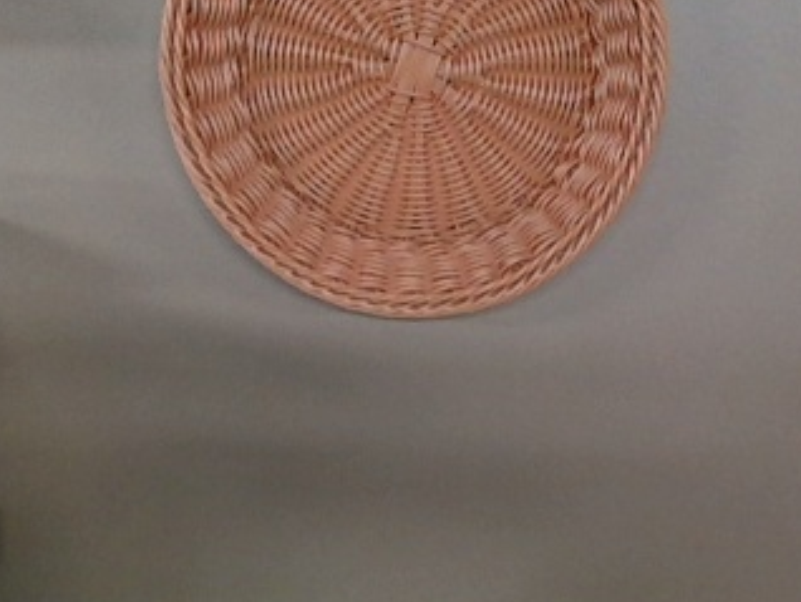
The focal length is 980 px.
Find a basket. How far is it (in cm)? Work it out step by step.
Pixel: (414, 34)
Endpoints: (162, 55), (666, 55)
Span in pixels = 666 - 162 = 504 px
Actual span ≈ 29.1 cm
Distance = focal length × actual span / span in pixels = 980 × 29.1 / 504 = 56.6 cm
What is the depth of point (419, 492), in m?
0.686
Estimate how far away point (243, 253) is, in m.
0.639
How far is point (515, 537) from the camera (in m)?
0.698
